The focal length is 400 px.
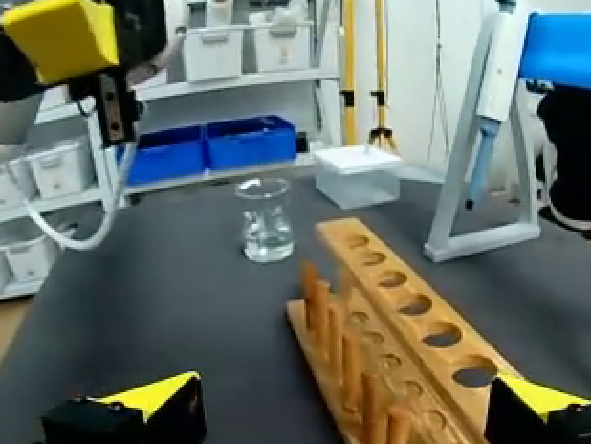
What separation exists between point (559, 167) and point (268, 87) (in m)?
1.640

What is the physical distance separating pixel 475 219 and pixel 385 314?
1.229 ft

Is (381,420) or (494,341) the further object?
(494,341)

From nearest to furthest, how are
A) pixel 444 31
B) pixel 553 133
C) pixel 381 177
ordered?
pixel 381 177, pixel 553 133, pixel 444 31

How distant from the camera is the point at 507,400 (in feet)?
0.275

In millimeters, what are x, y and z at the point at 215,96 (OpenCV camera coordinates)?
(-481, -728, 2254)

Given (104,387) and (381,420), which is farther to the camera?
(104,387)

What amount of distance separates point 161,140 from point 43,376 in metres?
1.992

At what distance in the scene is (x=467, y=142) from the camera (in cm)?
38.0

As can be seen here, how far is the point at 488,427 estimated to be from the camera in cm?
9.2

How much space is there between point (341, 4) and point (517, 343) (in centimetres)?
176.1

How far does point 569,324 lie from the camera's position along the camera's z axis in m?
0.285

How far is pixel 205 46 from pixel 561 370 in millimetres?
1711

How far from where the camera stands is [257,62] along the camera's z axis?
1.741 meters

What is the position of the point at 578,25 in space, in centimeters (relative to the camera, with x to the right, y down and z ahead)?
(22.4, -16.6, 24.1)

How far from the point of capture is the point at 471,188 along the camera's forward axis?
0.347 meters

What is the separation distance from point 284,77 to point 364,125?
0.824 metres

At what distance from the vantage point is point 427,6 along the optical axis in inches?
90.46

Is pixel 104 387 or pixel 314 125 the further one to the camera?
pixel 314 125

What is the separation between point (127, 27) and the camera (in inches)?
6.01

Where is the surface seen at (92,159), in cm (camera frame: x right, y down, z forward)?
(-102.7, -31.6, 183.5)

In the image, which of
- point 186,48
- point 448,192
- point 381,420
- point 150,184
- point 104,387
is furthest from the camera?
point 150,184

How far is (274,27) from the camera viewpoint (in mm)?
1665
